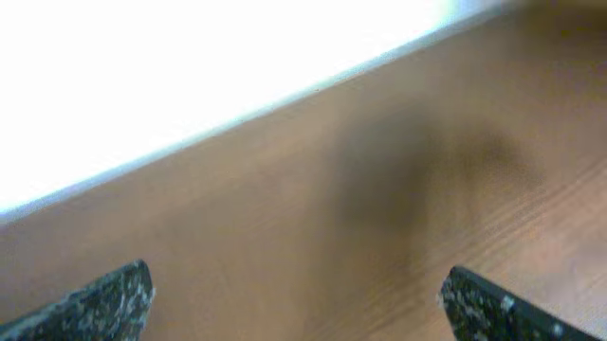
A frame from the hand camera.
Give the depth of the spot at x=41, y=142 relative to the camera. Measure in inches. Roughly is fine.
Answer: 17 inches
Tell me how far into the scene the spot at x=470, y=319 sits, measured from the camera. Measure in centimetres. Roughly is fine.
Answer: 8 centimetres
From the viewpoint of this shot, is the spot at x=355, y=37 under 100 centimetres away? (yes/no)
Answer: yes
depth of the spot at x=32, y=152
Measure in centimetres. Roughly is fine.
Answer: 43 centimetres
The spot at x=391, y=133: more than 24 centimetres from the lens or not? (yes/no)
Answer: yes
